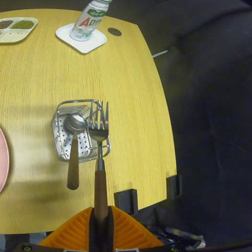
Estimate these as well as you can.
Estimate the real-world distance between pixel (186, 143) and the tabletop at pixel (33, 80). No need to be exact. 69 centimeters
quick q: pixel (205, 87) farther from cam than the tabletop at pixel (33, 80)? yes
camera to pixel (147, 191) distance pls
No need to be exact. 38 centimeters
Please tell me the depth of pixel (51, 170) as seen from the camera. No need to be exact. 27 centimeters
